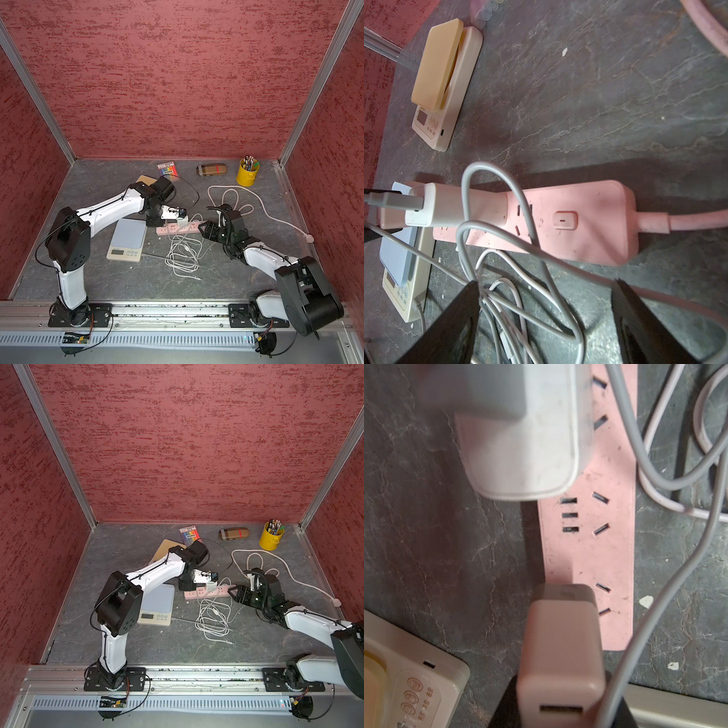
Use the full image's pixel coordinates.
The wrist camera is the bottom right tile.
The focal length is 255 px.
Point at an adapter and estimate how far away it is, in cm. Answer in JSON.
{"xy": [560, 642], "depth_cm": 7.9}
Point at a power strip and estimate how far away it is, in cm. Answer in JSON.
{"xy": [615, 552], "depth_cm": 11.9}
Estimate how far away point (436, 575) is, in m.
0.176
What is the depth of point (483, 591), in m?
0.174
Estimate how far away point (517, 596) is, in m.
0.171
